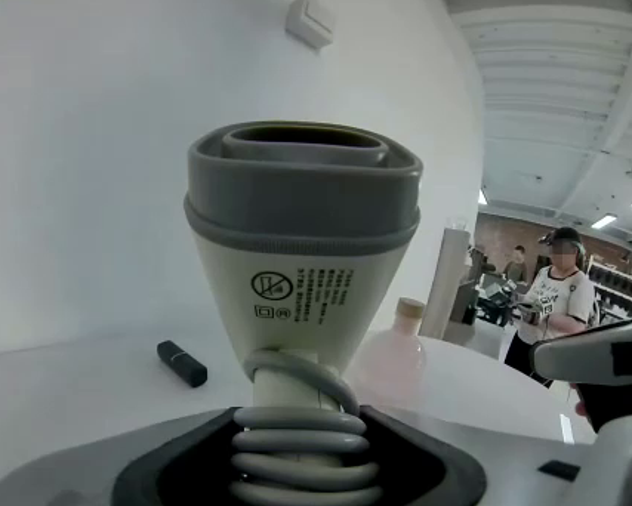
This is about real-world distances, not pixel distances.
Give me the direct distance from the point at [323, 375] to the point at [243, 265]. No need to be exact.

About 5 centimetres.

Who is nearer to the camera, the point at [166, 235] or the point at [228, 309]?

The point at [228, 309].

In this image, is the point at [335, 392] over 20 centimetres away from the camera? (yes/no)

No.

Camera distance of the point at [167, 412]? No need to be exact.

About 13 centimetres.

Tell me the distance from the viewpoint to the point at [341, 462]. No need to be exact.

About 6 centimetres.

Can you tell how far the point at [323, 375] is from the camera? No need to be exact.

About 8 centimetres.

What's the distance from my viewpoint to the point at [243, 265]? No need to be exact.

About 7 centimetres.

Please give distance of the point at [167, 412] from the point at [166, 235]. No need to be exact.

About 22 centimetres.

